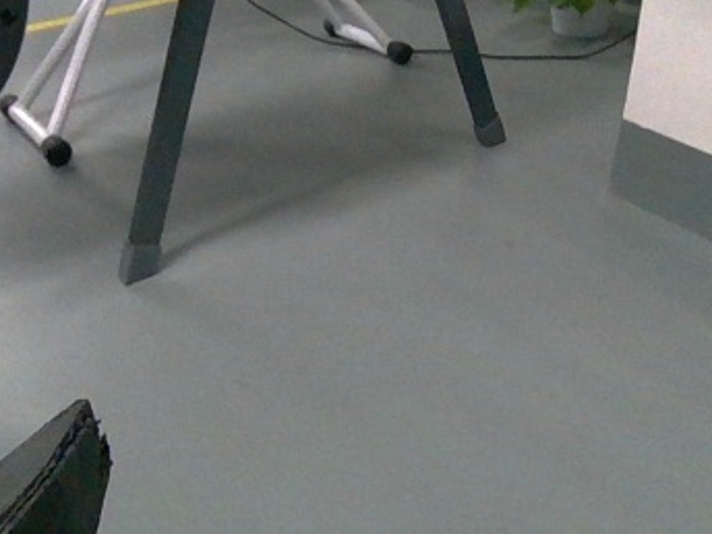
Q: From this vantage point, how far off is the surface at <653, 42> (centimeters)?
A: 113.6 cm.
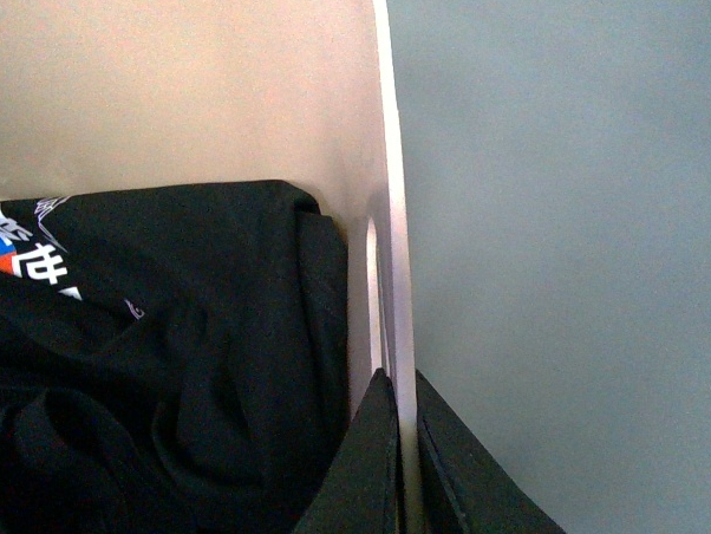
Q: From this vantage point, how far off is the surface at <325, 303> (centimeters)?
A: 21.9 cm.
